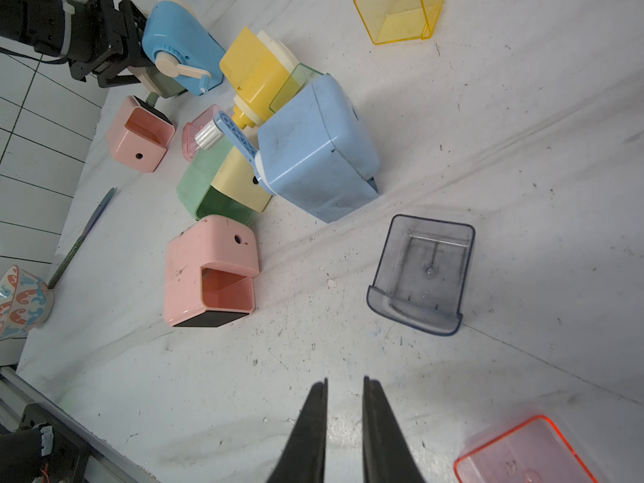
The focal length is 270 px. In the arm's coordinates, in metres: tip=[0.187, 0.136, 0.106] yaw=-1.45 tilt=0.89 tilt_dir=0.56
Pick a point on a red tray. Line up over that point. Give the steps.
Red tray: pixel (522, 455)
Spot straight below the gripper: (415, 369)
Error right in the image ≈ 0.053 m
Error up in the image ≈ -0.036 m
Image right, in the arm's axes = (cos(yaw), sin(yaw)) = (cos(-1.45), sin(-1.45)) = (0.121, -0.993)
Image up, in the arm's axes = (-sin(yaw), cos(yaw)) = (0.993, 0.121)
Move = error right · image right + error up · image up = 0.053 · (0.121, -0.993) + (-0.036) · (0.993, 0.121) = (-0.029, -0.057) m
Target = tip + move = (0.187, 0.136) + (-0.029, -0.057) = (0.158, 0.079) m
Distance to move = √((-0.029)² + (-0.057)²) = 0.064 m
Lined up before the move (within 0.02 m)? 0.064 ≥ 0.02, so no
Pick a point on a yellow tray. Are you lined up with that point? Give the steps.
Yellow tray: pixel (397, 18)
Spot straight below the gripper: (415, 369)
Error right in the image ≈ 0.009 m (as if seen from straight overhead; perspective puts the point's pixel left of the landing spot)
Error up in the image ≈ 0.278 m
Image right, in the arm's axes = (cos(yaw), sin(yaw)) = (cos(-1.45), sin(-1.45)) = (0.121, -0.993)
Image up, in the arm's axes = (-sin(yaw), cos(yaw)) = (0.993, 0.121)
Move = error right · image right + error up · image up = 0.009 · (0.121, -0.993) + 0.278 · (0.993, 0.121) = (0.277, 0.025) m
Target = tip + move = (0.187, 0.136) + (0.277, 0.025) = (0.464, 0.161) m
Distance to move = √(0.277² + 0.025²) = 0.278 m
Lined up (within 0.02 m)? 0.278 ≥ 0.02, so no
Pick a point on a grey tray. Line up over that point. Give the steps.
Grey tray: pixel (423, 274)
Spot straight below the gripper: (415, 369)
Error right in the image ≈ 0.010 m
Error up in the image ≈ 0.057 m
Image right, in the arm's axes = (cos(yaw), sin(yaw)) = (cos(-1.45), sin(-1.45)) = (0.121, -0.993)
Image up, in the arm's axes = (-sin(yaw), cos(yaw)) = (0.993, 0.121)
Move = error right · image right + error up · image up = 0.010 · (0.121, -0.993) + 0.057 · (0.993, 0.121) = (0.058, -0.003) m
Target = tip + move = (0.187, 0.136) + (0.058, -0.003) = (0.245, 0.133) m
Distance to move = √(0.058² + (-0.003)²) = 0.058 m
Lined up before the move (within 0.02 m)? 0.058 ≥ 0.02, so no
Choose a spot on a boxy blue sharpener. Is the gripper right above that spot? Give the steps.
Boxy blue sharpener: pixel (318, 154)
Spot straight below the gripper: (415, 369)
Error right in the image ≈ -0.028 m
Error up in the image ≈ 0.112 m
Image right, in the arm's axes = (cos(yaw), sin(yaw)) = (cos(-1.45), sin(-1.45)) = (0.121, -0.993)
Image up, in the arm's axes = (-sin(yaw), cos(yaw)) = (0.993, 0.121)
Move = error right · image right + error up · image up = -0.028 · (0.121, -0.993) + 0.112 · (0.993, 0.121) = (0.108, 0.041) m
Target = tip + move = (0.187, 0.136) + (0.108, 0.041) = (0.295, 0.177) m
Distance to move = √(0.108² + 0.041²) = 0.116 m
Lined up (within 0.02 m)? 0.116 ≥ 0.02, so no
